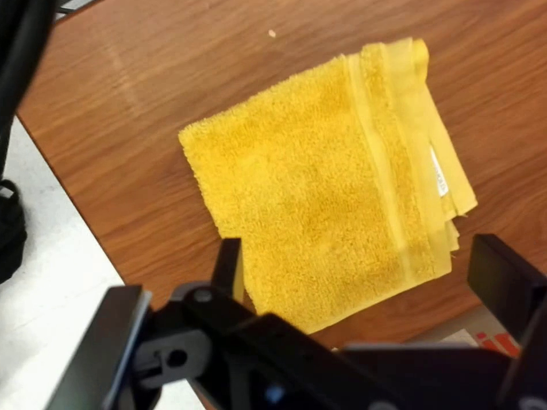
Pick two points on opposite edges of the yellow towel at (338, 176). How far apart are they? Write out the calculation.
True size ≈ 17.9 cm
Opposite edges: (293, 76), (391, 295)
Apparent size = √((391 - 293)² + (295 - 76)²) = 240 px
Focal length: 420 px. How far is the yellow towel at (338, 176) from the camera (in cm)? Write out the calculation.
Distance from the camera = focal length × true size / apparent size = 420 × 17.9 / 240 = 31.3 cm
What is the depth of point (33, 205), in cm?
107.2
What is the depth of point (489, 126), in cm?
32.1
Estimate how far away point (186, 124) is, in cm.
31.4
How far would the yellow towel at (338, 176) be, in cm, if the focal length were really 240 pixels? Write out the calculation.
Distance from the camera = focal length × true size / apparent size = 240 × 17.9 / 240 = 17.9 cm
